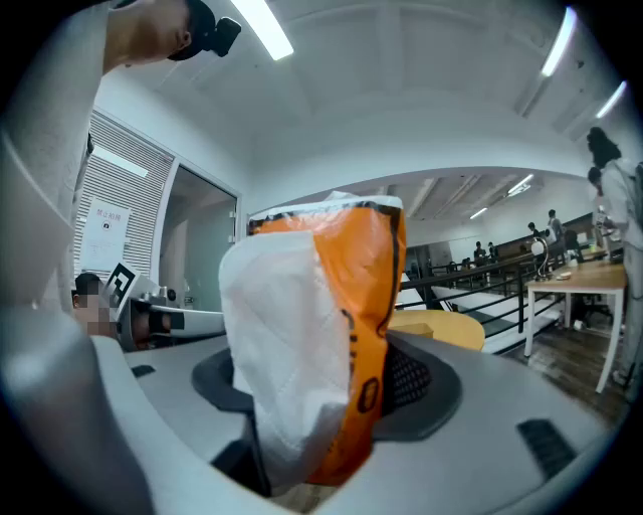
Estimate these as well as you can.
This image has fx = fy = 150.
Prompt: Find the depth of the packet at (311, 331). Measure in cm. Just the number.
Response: 6.9

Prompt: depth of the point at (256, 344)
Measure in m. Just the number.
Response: 0.067

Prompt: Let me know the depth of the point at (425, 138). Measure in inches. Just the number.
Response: 54.3

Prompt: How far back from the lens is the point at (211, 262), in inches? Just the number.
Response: 61.5

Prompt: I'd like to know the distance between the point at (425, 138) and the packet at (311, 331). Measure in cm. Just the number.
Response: 237.9

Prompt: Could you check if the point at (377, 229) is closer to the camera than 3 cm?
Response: no

